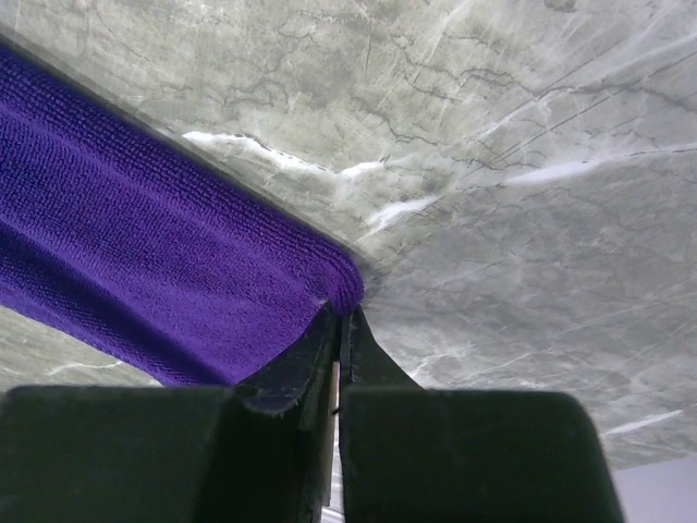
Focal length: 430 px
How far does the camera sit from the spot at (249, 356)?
approx. 179 millimetres

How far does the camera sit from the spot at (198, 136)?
approx. 109 millimetres

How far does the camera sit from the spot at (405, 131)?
approx. 98 millimetres

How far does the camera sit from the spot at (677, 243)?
approx. 106 millimetres

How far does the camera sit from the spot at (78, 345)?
approx. 220 millimetres

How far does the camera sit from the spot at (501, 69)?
approx. 84 millimetres

